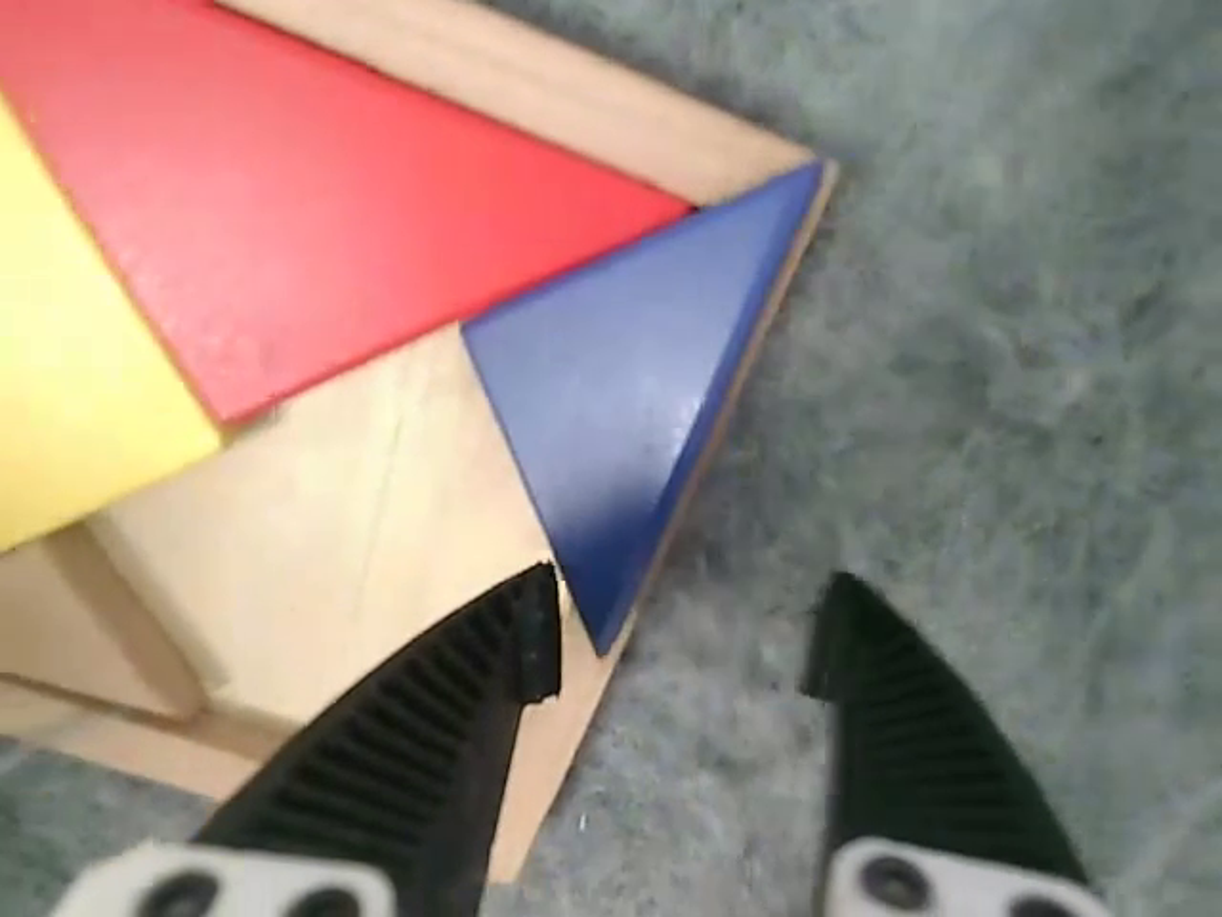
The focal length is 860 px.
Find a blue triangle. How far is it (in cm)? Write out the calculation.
Pixel: (608, 363)
Edge pixels: (489, 313), (719, 412)
Size in the image = √((719 - 489)² + (412 - 313)²) = 250 px
Actual size ≈ 3.2 cm
Depth = focal length × actual size / size in the image = 860 × 3.2 / 250 = 11.0 cm
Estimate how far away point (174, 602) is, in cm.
13.3
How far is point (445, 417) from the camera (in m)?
0.123
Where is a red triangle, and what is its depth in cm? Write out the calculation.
Pixel: (298, 211)
Edge pixels: (215, 416), (361, 67)
Size in the image = √((361 - 215)² + (416 - 67)²) = 378 px
Actual size ≈ 4.8 cm
Depth = focal length × actual size / size in the image = 860 × 4.8 / 378 = 10.9 cm
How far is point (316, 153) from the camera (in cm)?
10.2
